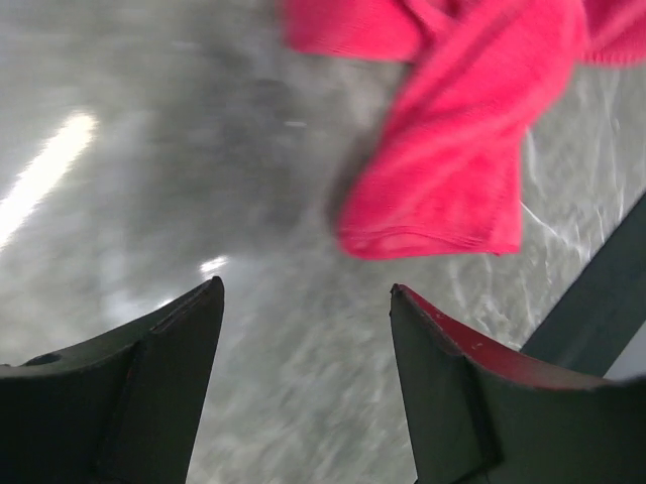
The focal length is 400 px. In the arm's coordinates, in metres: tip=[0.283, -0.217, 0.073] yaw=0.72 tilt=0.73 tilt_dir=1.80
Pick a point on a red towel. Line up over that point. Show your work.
Red towel: pixel (438, 191)
Where the gripper would land: (264, 249)
Error right in the picture ≈ 0.099 m
Error up in the picture ≈ 0.029 m
Picture right, in the arm's axes = (cos(yaw), sin(yaw)) = (cos(0.72), sin(0.72)) = (0.752, 0.659)
Picture up, in the arm's axes = (-sin(yaw), cos(yaw)) = (-0.659, 0.752)
Move = error right × picture right + error up × picture up = 0.099 × (0.752, 0.659) + 0.029 × (-0.659, 0.752) = (0.055, 0.087) m
Target = tip + move = (0.283, -0.217) + (0.055, 0.087) = (0.338, -0.130) m
Length of the move = √(0.055² + 0.087²) = 0.103 m
Lined up already (within 0.02 m)? 0.103 ≥ 0.02, so no
